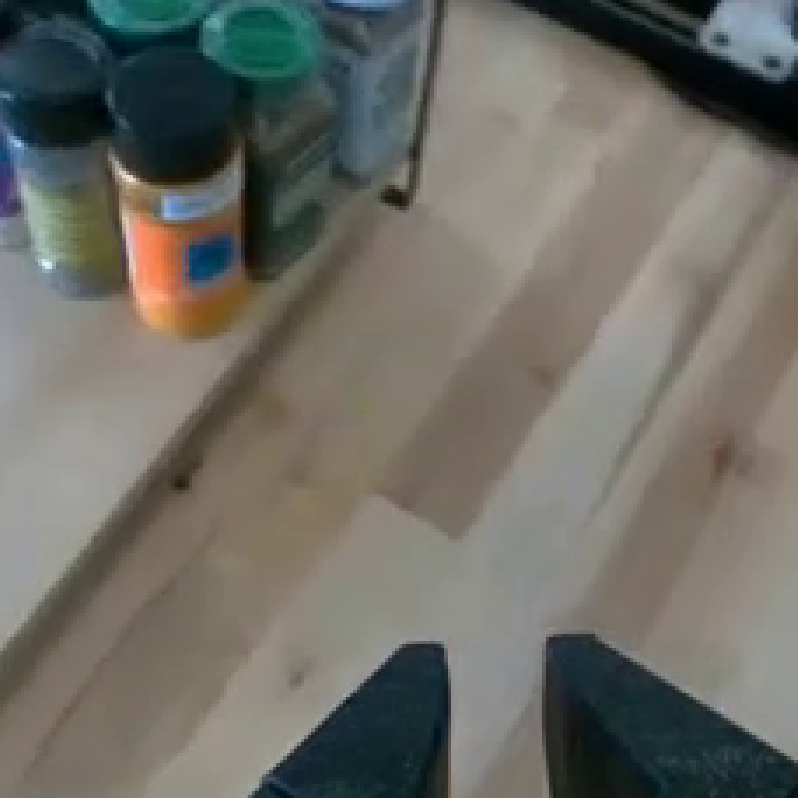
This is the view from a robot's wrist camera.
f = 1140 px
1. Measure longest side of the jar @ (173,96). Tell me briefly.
close to 4.5 inches
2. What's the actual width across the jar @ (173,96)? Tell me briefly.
1.7 inches, roughly.
